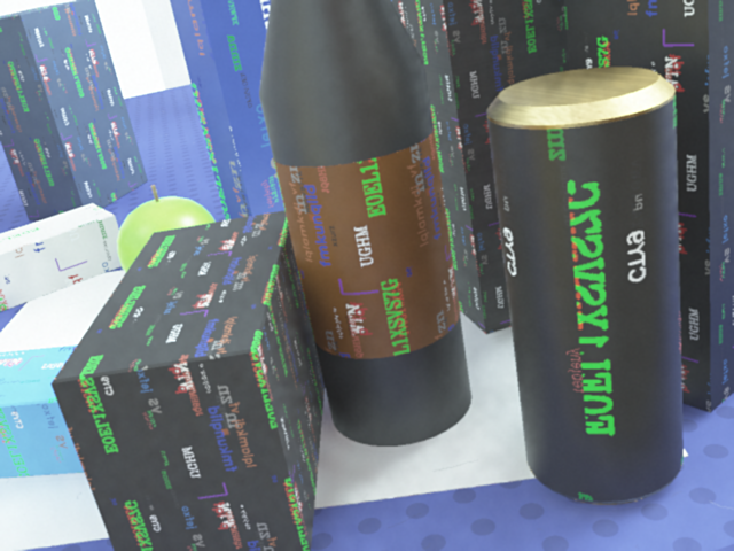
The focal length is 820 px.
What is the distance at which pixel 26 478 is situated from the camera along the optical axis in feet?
1.13

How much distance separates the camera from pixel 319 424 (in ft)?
1.10

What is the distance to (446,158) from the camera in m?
0.37

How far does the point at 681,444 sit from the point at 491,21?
0.18 metres

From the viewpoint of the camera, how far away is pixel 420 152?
283mm

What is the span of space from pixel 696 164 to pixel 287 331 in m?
0.15

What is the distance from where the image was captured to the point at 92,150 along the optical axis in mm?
699

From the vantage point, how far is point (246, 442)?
0.828 feet

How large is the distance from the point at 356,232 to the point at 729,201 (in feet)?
0.42

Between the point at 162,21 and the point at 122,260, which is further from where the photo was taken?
the point at 162,21

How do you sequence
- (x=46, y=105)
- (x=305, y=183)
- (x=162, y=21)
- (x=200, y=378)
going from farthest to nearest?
1. (x=162, y=21)
2. (x=46, y=105)
3. (x=305, y=183)
4. (x=200, y=378)

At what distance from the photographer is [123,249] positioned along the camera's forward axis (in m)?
0.48

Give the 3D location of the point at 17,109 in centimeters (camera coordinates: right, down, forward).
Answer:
(-28.5, -13.5, 66.6)

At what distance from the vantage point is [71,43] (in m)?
0.68

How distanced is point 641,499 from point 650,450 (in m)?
0.02

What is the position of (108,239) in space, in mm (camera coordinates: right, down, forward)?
(-176, -25, 555)

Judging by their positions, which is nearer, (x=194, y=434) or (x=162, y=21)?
(x=194, y=434)
